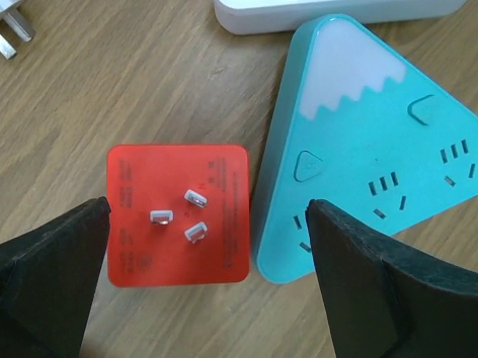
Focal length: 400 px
If I poke the left side of the red plug, as seen in the image, does it move closer to the teal triangular strip?
Yes
Slicing the image top to bottom at a point between the red plug and the teal triangular strip, would the red plug be in the left or right half?
Left
